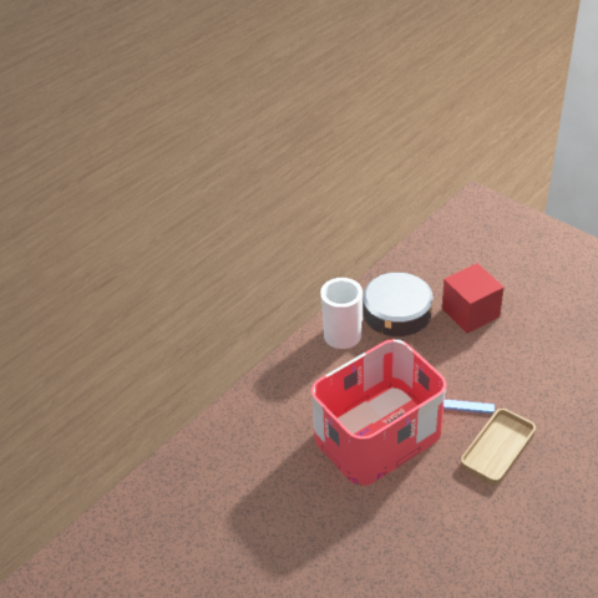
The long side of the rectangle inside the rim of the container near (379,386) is 4.7 inches.
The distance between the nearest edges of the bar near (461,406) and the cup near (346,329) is 4.8 inches.
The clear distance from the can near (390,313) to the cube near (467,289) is 0.5 inches.
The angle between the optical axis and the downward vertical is 46 deg.
